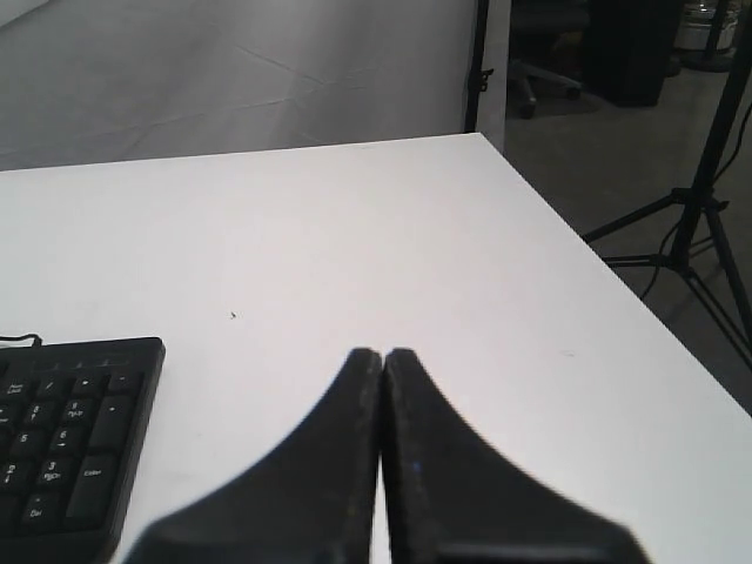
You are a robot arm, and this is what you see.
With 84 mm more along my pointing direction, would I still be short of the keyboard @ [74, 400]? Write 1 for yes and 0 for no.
1
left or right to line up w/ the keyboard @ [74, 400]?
Left.
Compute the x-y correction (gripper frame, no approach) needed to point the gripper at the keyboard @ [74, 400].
Left by 159 mm, down by 106 mm.
